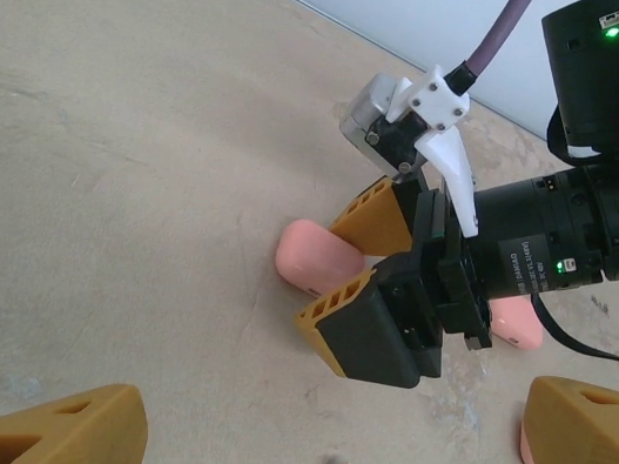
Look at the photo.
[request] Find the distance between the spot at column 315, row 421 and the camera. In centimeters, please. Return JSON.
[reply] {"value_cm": 24.4}
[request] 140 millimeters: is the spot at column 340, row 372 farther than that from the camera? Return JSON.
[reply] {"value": true}
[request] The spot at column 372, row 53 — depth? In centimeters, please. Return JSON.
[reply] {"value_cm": 50.7}
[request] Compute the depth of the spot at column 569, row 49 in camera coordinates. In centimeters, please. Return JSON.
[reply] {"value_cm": 17.1}
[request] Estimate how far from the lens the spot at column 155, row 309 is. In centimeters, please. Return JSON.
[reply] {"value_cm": 23.1}
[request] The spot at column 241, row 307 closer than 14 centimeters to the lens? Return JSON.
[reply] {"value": false}
